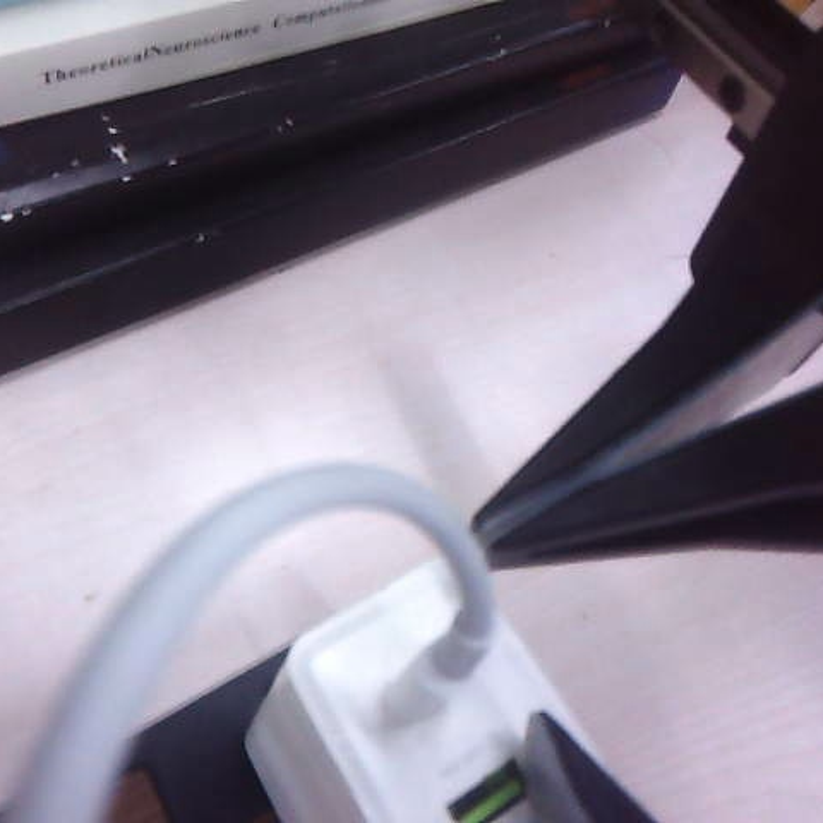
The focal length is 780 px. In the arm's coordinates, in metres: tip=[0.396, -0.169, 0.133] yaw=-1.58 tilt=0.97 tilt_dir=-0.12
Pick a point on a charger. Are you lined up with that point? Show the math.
Charger: at (408, 720)
Going straight down, the gripper lands at: (197, 754)
Offset right in the image ≈ 0.024 m
Offset up in the image ≈ 0.001 m
Image right, in the arm's axes = (cos(yaw), sin(yaw)) = (cos(-1.58), sin(-1.58)) = (-0.009, -1.000)
Image up, in the arm's axes = (-sin(yaw), cos(yaw)) = (1.000, -0.009)
Move = offset right * image right + offset up * image up = 0.024 * (-0.009, -1.000) + 0.001 * (1.000, -0.009) = (0.001, -0.024) m
Target = tip + move = (0.396, -0.169) + (0.001, -0.024) = (0.397, -0.193) m
Distance to move = sqrt(0.001^2 + (-0.024)^2) = 0.024 m
Lined up (within 0.02 m)? 0.024 >= 0.02, so no
